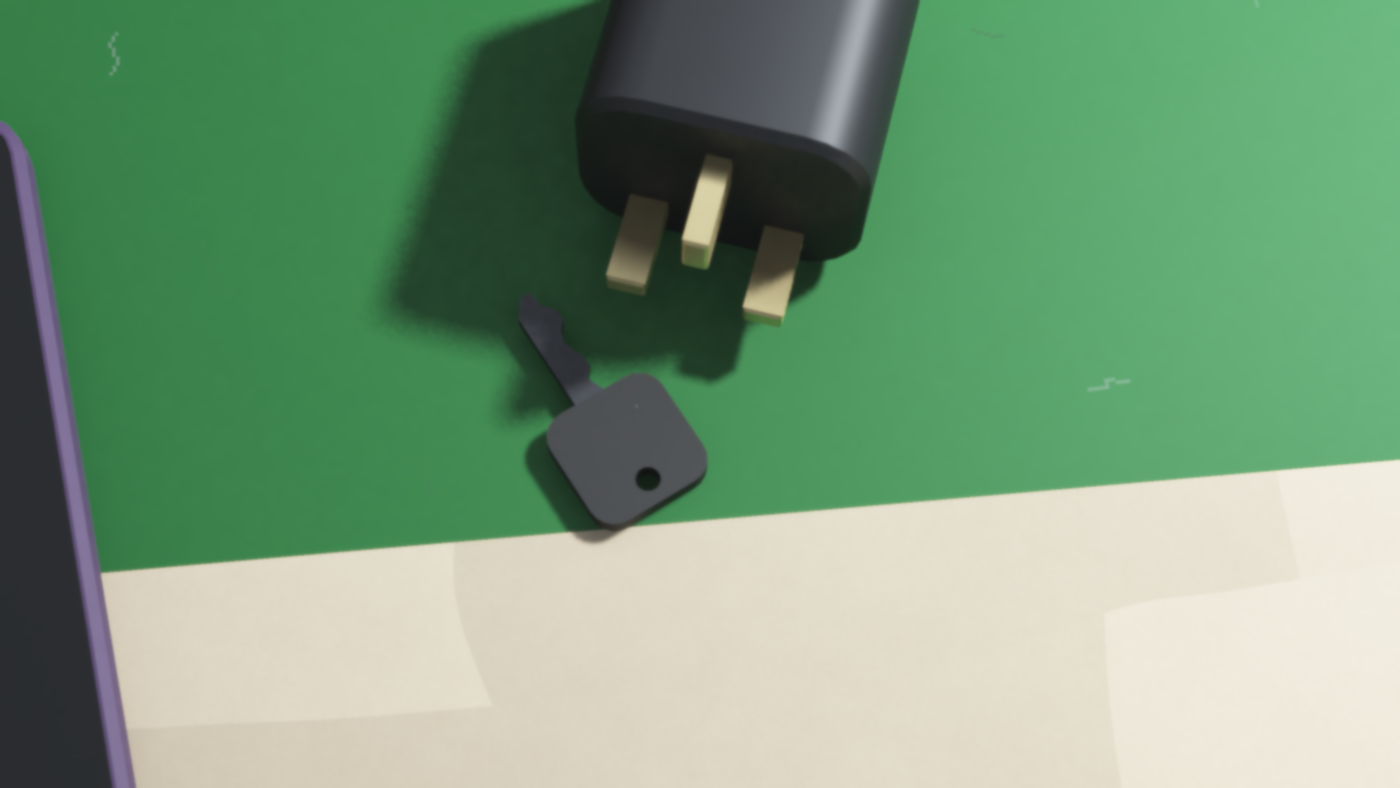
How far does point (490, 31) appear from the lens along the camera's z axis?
1.171 feet

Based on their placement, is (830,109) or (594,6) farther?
(594,6)

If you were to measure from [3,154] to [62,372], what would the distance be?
0.04 m

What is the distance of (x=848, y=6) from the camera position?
31.4 centimetres

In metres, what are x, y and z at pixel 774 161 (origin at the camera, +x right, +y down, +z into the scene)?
(0.011, -0.035, 0.311)

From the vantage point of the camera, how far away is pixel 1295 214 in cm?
34.6

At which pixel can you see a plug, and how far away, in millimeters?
(740,130), 306 millimeters

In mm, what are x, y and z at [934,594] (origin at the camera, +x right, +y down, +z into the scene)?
(36, 31, 321)

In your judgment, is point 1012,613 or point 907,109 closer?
point 1012,613

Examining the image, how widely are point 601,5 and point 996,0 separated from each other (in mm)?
68

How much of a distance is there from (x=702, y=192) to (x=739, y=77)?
0.02 metres

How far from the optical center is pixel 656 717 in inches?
12.33

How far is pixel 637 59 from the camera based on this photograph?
310 mm

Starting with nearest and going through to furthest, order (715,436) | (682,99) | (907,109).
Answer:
1. (682,99)
2. (715,436)
3. (907,109)

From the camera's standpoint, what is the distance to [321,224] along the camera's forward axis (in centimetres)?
34.3

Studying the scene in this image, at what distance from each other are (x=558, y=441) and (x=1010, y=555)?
7.2cm

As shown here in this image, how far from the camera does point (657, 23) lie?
31.2 centimetres

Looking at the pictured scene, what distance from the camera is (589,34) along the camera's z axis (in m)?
0.36
